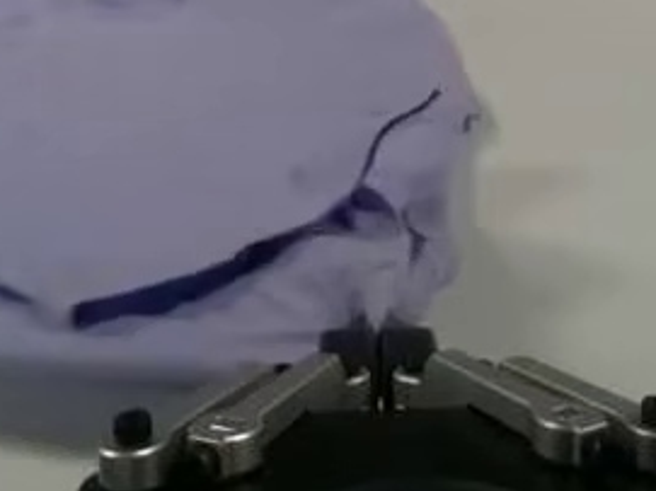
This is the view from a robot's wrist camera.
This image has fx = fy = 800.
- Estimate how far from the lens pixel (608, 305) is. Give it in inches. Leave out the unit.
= 11.6
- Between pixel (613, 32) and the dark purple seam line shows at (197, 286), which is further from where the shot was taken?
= pixel (613, 32)
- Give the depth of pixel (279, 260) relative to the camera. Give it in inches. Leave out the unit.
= 11.3
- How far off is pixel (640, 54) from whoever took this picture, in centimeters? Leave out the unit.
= 43.4
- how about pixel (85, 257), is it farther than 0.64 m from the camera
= No
